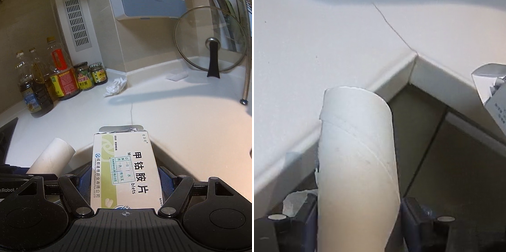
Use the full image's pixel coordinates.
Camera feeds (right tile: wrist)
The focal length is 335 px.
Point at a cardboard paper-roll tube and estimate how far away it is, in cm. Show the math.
Location: (355, 179)
Edges: (317, 189), (399, 190)
Size in pixels = √((399 - 317)² + (190 - 189)²) = 82 px
Actual size ≈ 3.5 cm
Distance = focal length · actual size / size in pixels = 335 · 3.5 / 82 = 14.3 cm
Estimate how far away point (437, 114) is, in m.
0.388
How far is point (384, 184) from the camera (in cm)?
14.1
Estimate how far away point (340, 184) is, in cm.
13.8
